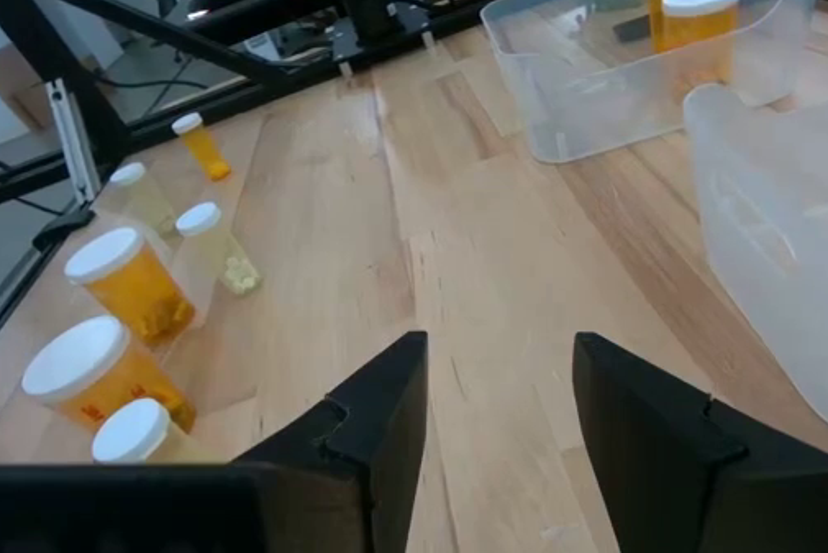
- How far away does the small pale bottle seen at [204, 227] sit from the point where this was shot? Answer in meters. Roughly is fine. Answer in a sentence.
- From the lens, the small pale bottle seen at [204, 227] is about 0.32 meters away.
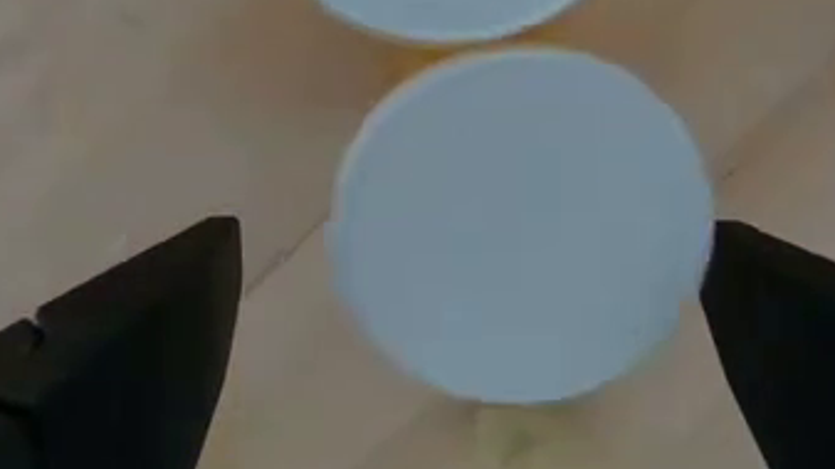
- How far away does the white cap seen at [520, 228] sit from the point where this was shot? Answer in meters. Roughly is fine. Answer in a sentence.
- From the lens, the white cap seen at [520, 228] is about 0.10 meters away.
